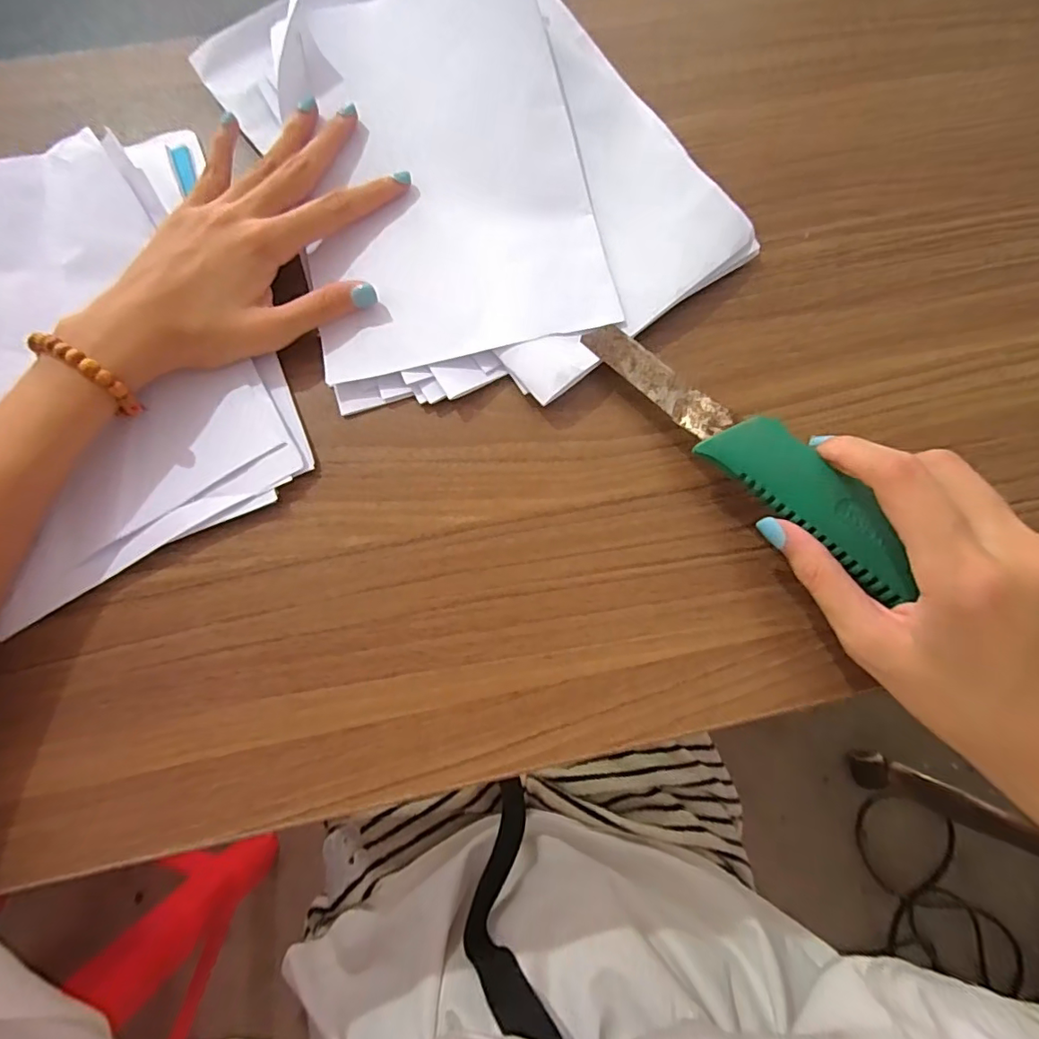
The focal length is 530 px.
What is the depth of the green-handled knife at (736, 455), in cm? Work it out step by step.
Edges: (595, 329), (918, 594)
Physical size parallel to the image plane ≈ 18.0 cm
Apparent size = sqrt((918 - 595)^2 + (594 - 329)^2) = 418 px
Distance from the camera = focal length * physical size / apparent size = 530 * 18.0 / 418 = 22.8 cm
